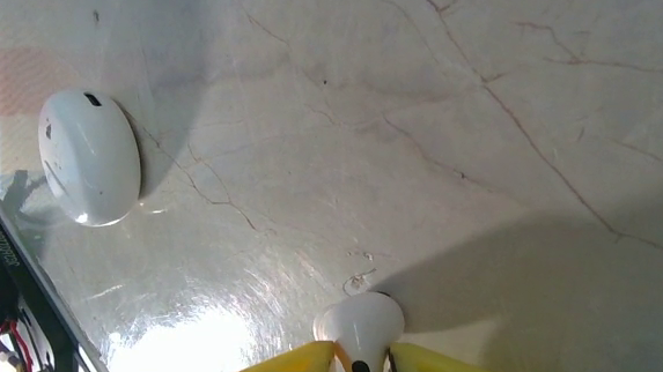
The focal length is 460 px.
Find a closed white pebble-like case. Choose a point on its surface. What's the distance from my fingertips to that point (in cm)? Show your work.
Where the fingertips would meet: at (362, 365), depth ~ 9.3 cm
Closed white pebble-like case: at (90, 157), depth ~ 14.6 cm
Ahead = object depth - fingertip depth = 14.6 - 9.3 = 5.3 cm
Right of the fingertips ~ -8.7 cm
Down from the fingertips ~ -4.7 cm
Distance = sqrt(ahead**2 + right**2 + down**2) = sqrt(5.3**2 + (-8.7)**2 + (-4.7)**2) = 11.2 cm
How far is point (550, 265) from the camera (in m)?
0.075
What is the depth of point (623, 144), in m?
0.064
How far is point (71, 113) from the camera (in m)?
0.148
